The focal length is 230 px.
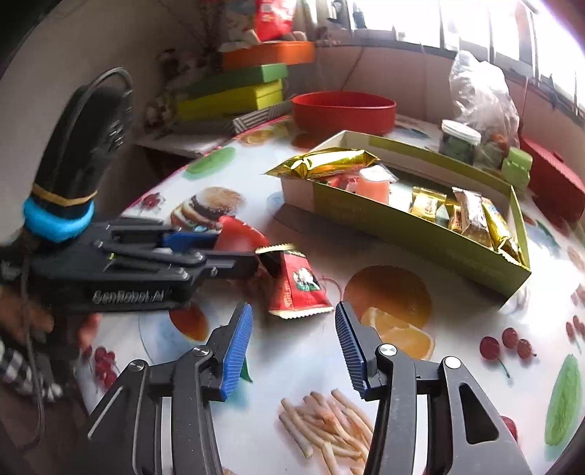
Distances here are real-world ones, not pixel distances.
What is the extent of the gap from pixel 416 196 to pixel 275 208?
14.5 centimetres

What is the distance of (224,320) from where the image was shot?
6.01 inches

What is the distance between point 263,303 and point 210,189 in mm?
189

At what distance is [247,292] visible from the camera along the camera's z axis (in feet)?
0.550

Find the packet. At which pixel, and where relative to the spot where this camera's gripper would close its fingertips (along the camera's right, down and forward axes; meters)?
(295, 289), offset (0.002, -0.011, 0.012)

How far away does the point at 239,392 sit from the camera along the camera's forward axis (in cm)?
11.7

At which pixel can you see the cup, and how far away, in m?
[238,238], 0.169 m

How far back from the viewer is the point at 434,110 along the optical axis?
1.418ft

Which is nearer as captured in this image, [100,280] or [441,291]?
[100,280]

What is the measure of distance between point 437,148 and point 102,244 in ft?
1.526

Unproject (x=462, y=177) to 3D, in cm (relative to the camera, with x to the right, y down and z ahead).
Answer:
(21.2, -8.9, 21.1)

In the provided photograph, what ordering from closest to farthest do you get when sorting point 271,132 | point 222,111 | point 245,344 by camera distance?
point 245,344
point 271,132
point 222,111

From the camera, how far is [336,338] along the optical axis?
135 mm

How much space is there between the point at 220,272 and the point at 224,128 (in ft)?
1.448

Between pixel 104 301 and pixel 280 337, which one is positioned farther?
pixel 280 337

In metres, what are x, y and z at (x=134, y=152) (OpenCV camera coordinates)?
(-0.755, -0.465, 0.813)

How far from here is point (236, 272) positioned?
0.499ft

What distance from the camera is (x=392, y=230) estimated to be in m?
0.169

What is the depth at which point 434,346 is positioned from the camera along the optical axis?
0.118m
